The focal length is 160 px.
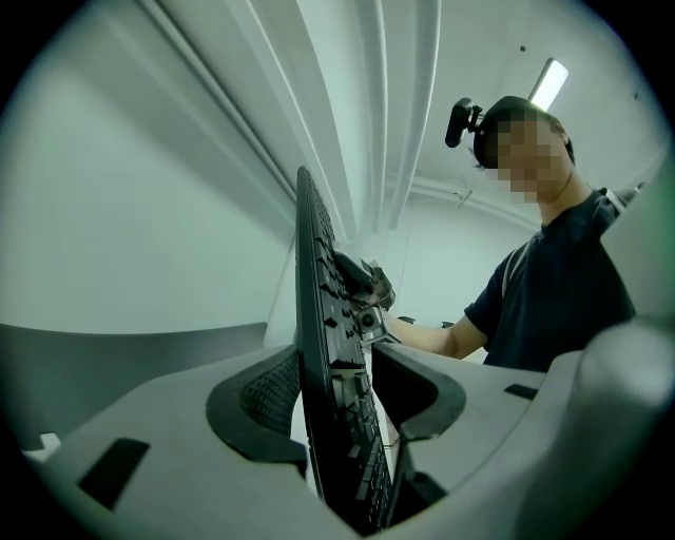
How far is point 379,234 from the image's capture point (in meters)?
2.409

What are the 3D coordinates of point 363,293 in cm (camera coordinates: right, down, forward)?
(4.1, 3.7, 24.5)

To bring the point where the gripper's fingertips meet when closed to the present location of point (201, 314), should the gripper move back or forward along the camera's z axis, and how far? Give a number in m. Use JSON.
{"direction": "forward", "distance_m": 0.407}

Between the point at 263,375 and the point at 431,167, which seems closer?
the point at 263,375

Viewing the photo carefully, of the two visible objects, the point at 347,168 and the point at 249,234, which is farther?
the point at 347,168

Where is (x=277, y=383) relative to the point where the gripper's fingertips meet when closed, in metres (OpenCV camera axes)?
(-0.040, 0.009, -0.036)

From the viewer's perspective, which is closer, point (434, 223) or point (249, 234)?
point (249, 234)

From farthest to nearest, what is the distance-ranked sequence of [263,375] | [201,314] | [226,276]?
[226,276] > [201,314] > [263,375]

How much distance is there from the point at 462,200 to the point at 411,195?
0.955m

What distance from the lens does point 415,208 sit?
8.208 feet

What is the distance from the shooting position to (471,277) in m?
2.132

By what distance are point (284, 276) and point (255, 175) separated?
0.719 metres

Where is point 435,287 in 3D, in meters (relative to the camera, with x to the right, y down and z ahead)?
(1.482, 0.261, 2.181)

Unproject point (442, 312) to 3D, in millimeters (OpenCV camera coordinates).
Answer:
(1580, 639, 2094)

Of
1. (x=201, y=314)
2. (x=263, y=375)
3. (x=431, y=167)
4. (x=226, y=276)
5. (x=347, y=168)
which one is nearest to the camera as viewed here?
(x=263, y=375)

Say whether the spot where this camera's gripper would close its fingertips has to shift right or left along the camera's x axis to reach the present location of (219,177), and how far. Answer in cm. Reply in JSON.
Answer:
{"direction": "left", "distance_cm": 47.2}

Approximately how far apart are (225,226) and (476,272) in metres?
3.182

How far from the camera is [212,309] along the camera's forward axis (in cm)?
57.0

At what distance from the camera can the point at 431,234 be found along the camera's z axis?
7.741ft

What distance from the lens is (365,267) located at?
0.231 metres

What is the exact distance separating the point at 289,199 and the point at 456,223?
2773mm

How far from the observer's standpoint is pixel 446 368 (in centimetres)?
6.1

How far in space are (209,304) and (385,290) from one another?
2.252 ft

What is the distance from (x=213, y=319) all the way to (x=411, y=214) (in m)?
2.861

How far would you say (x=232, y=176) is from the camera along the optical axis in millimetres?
552

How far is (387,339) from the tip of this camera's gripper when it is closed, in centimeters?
13.8

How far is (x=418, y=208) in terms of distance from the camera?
2500 mm
